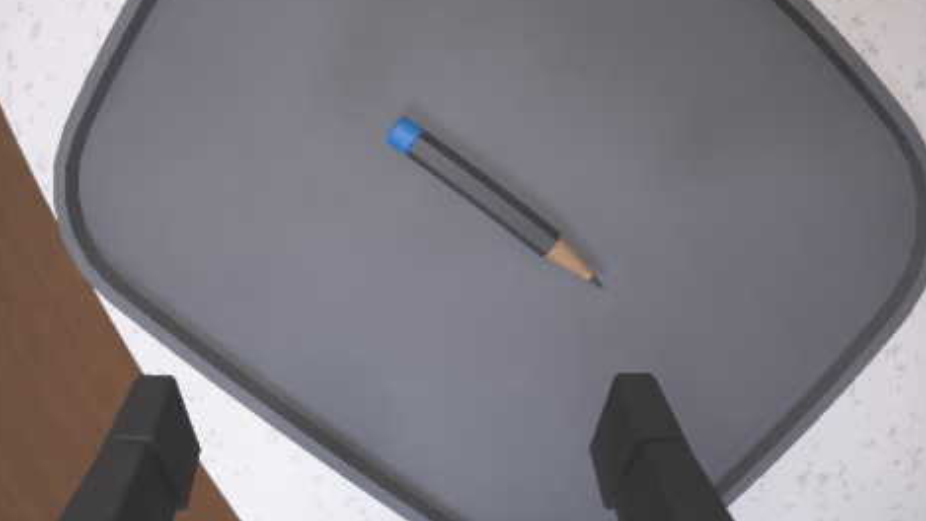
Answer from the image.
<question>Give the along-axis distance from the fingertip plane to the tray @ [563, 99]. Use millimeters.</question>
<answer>107 millimeters forward.</answer>
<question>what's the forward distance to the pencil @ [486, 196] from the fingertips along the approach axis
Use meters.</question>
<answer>Around 0.090 meters to go.</answer>
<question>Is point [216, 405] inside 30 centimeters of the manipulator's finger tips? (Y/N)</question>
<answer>Y</answer>
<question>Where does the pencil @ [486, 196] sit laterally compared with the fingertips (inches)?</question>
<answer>From here, 1.2 inches to the right.</answer>
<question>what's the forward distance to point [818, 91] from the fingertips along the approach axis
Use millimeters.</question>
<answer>Something like 98 millimeters.</answer>
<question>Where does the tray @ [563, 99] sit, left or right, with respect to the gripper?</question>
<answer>Should be right.</answer>
